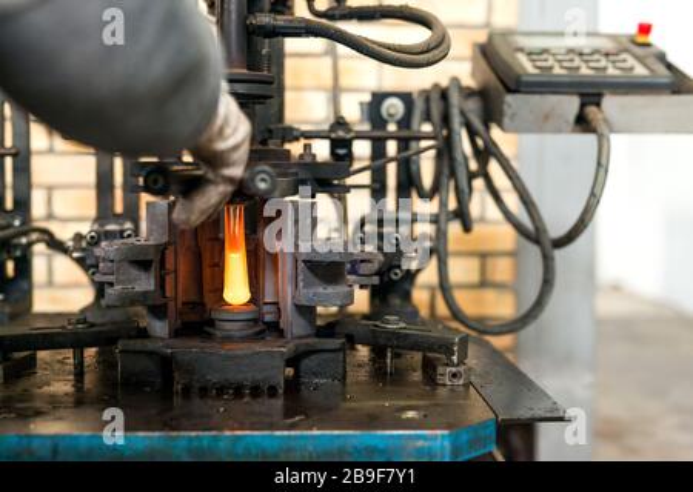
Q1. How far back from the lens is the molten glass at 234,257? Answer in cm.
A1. Roughly 192.9 centimeters.

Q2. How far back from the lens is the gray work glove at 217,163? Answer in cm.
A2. Roughly 171.0 centimeters.

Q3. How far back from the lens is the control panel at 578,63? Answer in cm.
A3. Roughly 229.3 centimeters.

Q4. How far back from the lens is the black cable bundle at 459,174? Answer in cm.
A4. Roughly 226.9 centimeters.

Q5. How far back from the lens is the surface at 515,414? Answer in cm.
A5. Roughly 186.5 centimeters.

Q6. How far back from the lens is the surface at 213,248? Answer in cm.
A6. Roughly 200.2 centimeters.

